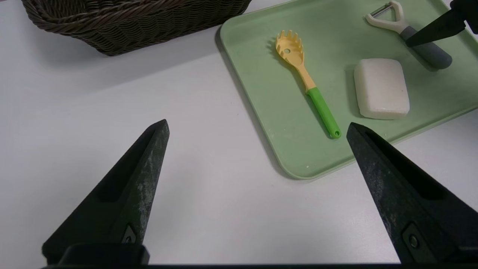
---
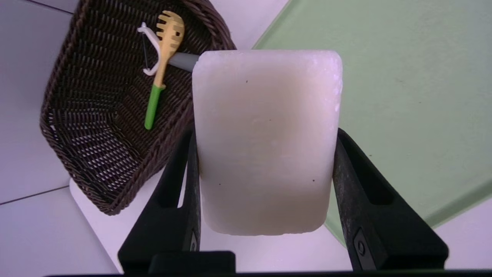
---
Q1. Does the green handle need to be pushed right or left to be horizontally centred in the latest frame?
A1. right

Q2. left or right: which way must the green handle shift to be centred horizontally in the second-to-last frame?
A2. left

